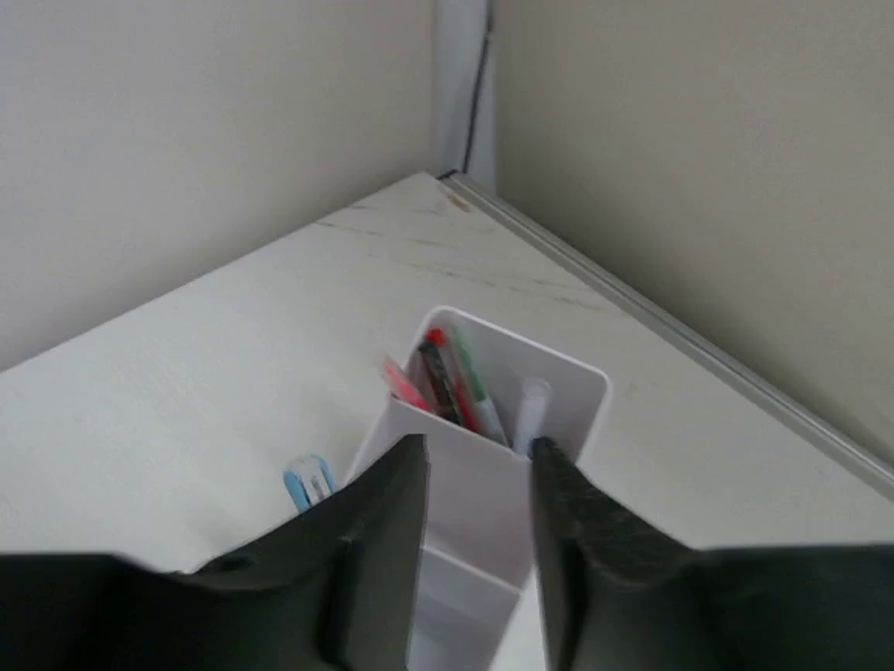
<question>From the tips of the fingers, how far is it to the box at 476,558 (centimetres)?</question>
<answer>The box at 476,558 is located 14.8cm from the end effector's fingertips.</answer>
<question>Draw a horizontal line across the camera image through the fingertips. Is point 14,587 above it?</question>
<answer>No.</answer>
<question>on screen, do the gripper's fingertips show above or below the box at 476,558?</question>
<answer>The gripper's fingertips appear above the box at 476,558 in the frame.</answer>
